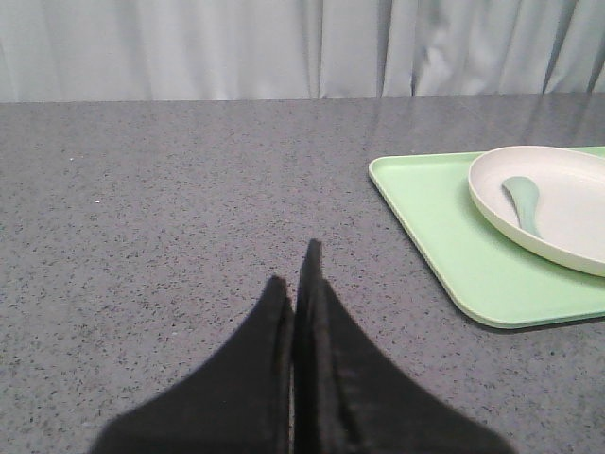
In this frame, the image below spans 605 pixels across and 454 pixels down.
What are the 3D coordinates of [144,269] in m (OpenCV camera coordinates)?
(-0.132, 0.052, 0.386)

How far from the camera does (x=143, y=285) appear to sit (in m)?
0.370

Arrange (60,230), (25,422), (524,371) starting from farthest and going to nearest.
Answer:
(60,230), (524,371), (25,422)

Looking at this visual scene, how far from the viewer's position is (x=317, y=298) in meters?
0.104

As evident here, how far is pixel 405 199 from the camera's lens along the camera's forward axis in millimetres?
498

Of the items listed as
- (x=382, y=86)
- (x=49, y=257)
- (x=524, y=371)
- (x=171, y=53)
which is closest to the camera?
(x=524, y=371)

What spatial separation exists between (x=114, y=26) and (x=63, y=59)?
0.085 metres

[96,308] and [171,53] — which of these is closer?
[96,308]

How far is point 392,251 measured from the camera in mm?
424

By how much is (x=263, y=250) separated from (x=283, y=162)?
0.564 feet

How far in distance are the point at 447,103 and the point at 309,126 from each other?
262 mm

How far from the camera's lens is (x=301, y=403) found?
9.5cm

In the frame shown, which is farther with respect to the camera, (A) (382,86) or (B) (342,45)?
(A) (382,86)

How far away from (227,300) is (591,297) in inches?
11.69

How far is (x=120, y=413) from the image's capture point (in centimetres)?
27.4

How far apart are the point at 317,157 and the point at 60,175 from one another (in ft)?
0.948

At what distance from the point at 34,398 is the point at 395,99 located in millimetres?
649

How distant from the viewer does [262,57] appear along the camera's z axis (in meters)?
0.697

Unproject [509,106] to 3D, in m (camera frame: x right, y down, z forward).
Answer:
(0.341, -0.165, 0.774)

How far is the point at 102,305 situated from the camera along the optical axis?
0.350 meters

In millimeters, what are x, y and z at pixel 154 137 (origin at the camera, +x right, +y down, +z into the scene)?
(-190, -87, 595)

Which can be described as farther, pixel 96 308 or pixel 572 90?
pixel 572 90

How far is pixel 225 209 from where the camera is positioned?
1.529ft
